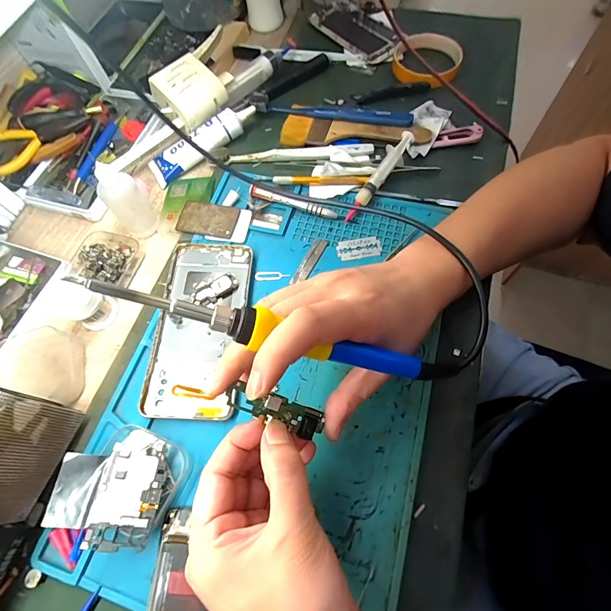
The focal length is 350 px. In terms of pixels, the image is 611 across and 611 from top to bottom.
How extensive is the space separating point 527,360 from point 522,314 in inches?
25.72

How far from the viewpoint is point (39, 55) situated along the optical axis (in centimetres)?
43.1

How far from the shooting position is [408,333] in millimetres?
220

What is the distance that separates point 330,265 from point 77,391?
0.818ft

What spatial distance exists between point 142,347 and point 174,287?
2.38 inches

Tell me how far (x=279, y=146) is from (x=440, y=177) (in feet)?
0.584

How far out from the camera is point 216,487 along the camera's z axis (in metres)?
0.190

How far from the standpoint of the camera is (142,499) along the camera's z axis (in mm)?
245

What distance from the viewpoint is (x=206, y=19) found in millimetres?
466

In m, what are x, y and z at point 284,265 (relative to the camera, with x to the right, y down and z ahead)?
(-0.020, -0.038, 0.334)

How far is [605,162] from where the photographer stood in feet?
0.947

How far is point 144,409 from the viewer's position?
0.279 m

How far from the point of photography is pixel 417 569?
9.17 inches

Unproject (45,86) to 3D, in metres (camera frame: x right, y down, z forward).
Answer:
(-0.321, -0.270, 0.430)

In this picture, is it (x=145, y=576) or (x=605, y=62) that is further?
(x=605, y=62)

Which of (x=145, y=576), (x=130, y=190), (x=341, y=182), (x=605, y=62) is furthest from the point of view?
(x=605, y=62)

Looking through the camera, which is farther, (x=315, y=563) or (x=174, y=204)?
(x=174, y=204)

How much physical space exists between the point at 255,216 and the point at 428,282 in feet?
0.653

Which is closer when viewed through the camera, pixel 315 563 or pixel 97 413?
pixel 315 563

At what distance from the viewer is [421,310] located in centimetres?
22.9

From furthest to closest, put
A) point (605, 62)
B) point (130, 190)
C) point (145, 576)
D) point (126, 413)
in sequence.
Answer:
point (605, 62), point (130, 190), point (126, 413), point (145, 576)

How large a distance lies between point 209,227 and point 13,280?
20.2 centimetres

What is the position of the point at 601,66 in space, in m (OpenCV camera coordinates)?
(0.726, -0.587, 0.854)
